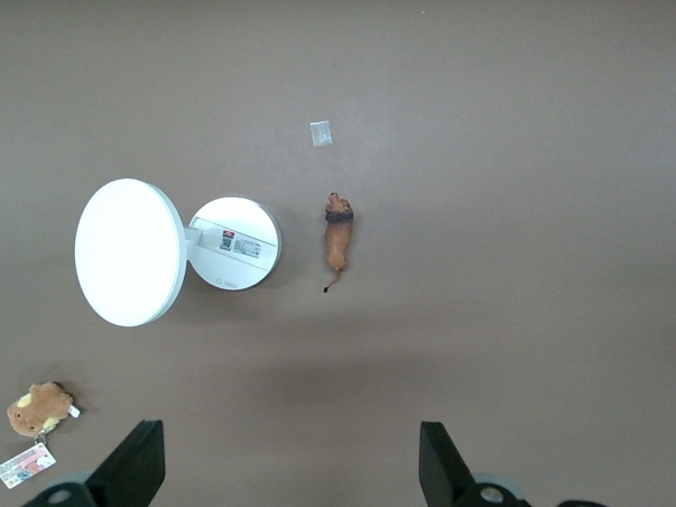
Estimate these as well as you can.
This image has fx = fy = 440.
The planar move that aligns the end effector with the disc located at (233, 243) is 101 mm left and 58 mm up.
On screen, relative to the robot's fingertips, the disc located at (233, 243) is higher.
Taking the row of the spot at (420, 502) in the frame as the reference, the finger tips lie above it.
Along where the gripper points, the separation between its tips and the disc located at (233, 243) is 393 mm.
